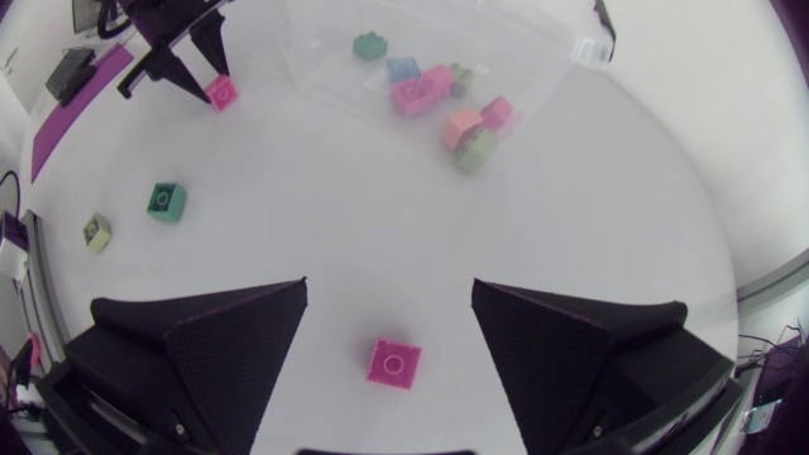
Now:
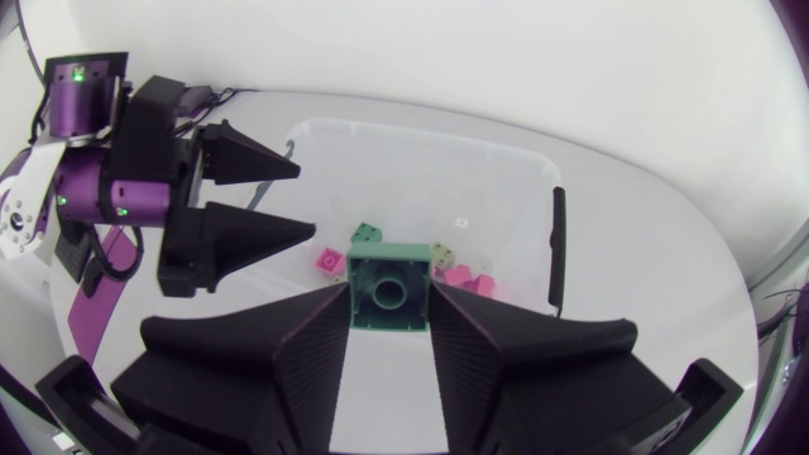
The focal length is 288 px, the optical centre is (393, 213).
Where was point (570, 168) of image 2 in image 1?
[594, 85]
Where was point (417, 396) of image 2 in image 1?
[391, 206]
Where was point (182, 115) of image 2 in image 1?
out of view
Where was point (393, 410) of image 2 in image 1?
[354, 216]
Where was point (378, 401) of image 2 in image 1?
[338, 200]
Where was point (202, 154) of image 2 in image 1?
out of view
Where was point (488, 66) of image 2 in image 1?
out of view
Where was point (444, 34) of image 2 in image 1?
out of view
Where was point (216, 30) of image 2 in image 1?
out of view
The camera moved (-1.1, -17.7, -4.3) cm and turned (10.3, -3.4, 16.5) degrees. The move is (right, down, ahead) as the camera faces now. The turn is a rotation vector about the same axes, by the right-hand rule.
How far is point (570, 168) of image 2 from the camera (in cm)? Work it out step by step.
Match in image 1: (594, 85)
Lens distortion: too large to triangulate
Estimated depth ≈ 45.9 cm
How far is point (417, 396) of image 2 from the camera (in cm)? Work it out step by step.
Match in image 1: (391, 206)
Lens distortion: too large to triangulate
Estimated depth ≈ 28.5 cm
